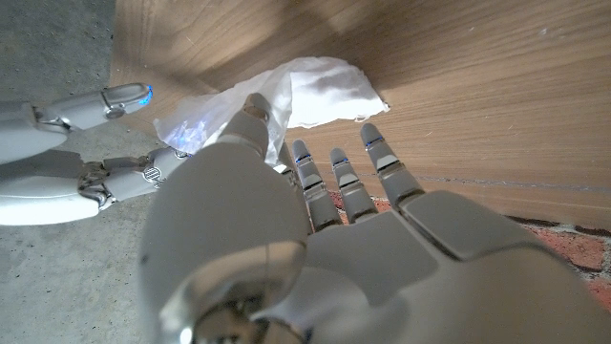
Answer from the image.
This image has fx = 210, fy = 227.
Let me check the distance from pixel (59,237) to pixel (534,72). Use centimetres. around 103.9 centimetres
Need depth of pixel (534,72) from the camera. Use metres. around 0.137 metres
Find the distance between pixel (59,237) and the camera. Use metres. around 0.642 metres
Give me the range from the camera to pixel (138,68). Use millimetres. around 285 millimetres
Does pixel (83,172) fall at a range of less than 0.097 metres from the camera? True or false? false
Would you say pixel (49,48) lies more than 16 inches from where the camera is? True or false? true
